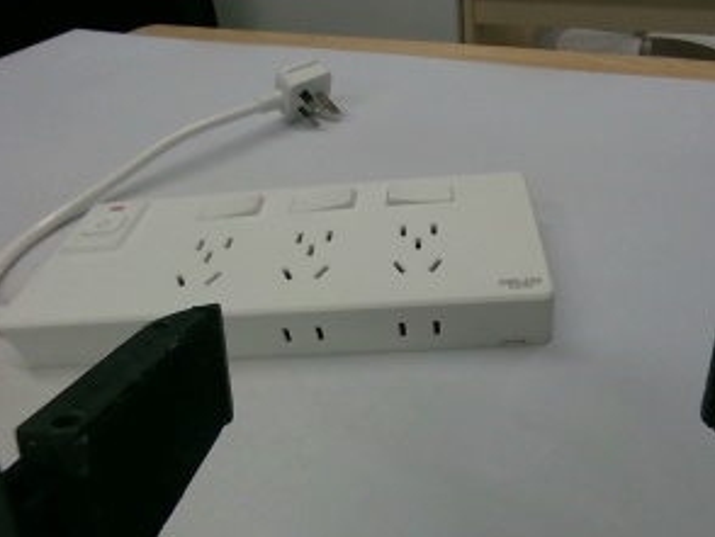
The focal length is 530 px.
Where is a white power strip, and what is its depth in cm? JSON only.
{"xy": [378, 266], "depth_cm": 20.3}
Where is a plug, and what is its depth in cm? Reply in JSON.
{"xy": [305, 76], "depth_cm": 34.5}
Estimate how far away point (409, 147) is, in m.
0.322
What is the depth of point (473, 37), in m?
1.432
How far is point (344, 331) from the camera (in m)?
0.196
